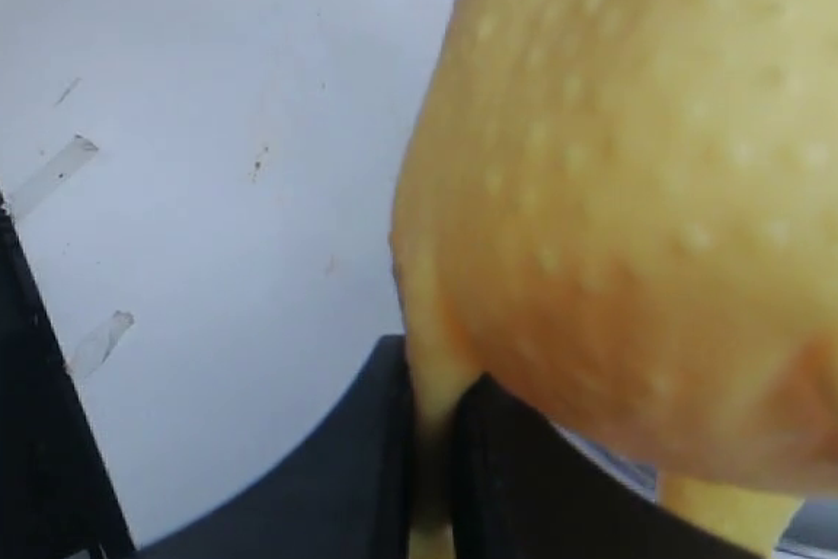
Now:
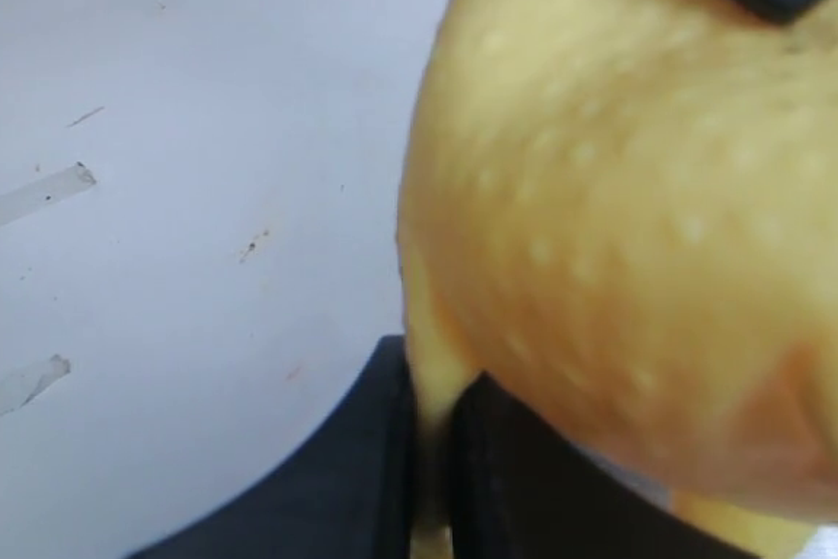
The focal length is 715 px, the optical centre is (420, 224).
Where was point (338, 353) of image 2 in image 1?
[364, 237]
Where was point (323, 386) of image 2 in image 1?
[359, 270]
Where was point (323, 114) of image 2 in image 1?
[286, 18]
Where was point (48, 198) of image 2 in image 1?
[61, 176]
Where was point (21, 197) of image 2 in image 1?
[37, 182]
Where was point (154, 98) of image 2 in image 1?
[125, 53]
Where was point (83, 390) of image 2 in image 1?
[150, 335]
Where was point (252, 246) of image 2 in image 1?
[257, 165]
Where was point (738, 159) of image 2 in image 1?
moved
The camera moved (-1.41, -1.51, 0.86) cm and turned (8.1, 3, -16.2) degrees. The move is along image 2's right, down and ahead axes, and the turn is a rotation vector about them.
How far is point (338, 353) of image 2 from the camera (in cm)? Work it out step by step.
Match in image 1: (364, 237)
Lens distortion: small
Without the rotation = (364, 237) rotated by (-8.1, -3, 16.2) degrees = (310, 316)
Disparity in y = 316 - 353 = -37 px
Pixels from centre = 316 - 224 = 92 px
Depth = (focal length × move down - pixels from centre × move ahead) / disparity = (715 × (-1.51) - 92 × 0.86) / (-37) = (-1079.65 - 79.12) / (-37) = -1158.77 / (-37) = 31.3 cm
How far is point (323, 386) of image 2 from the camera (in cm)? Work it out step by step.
Match in image 1: (359, 270)
Lens distortion: small
Without the rotation = (359, 270) rotated by (-8.1, -3, 16.2) degrees = (295, 348)
Disparity in y = 348 - 386 = -38 px
Pixels from centre = 348 - 224 = 124 px
Depth = (focal length × move down - pixels from centre × move ahead) / disparity = (715 × (-1.51) - 124 × 0.86) / (-38) = (-1079.65 - 106.64) / (-38) = -1186.29 / (-38) = 31.2 cm
